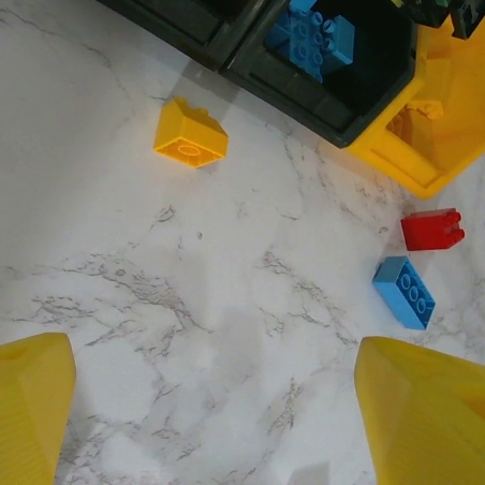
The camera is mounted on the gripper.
- Counting sideways only, which of the yellow lego @ column 189, row 136 or the red lego @ column 435, row 230 sits farther from the left side of the frame?
- The red lego
- If the image's left-right axis were reversed, which side of the yellow lego @ column 189, row 136 would the red lego @ column 435, row 230 be on: left or right?
- Left
- If this image were projected onto a see-through screen, is the shorter blue lego @ column 397, row 281 on the right or left for viewers on the projector's side?
- Right
